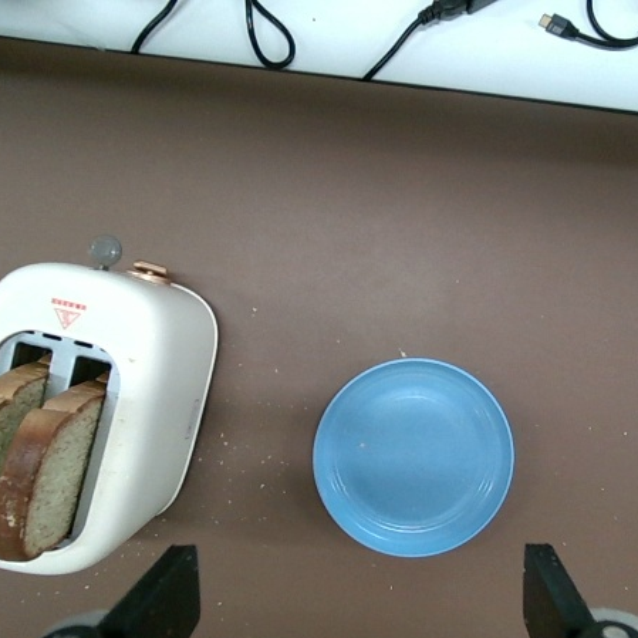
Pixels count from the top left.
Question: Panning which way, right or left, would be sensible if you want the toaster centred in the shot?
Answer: left

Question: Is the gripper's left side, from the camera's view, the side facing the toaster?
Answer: yes

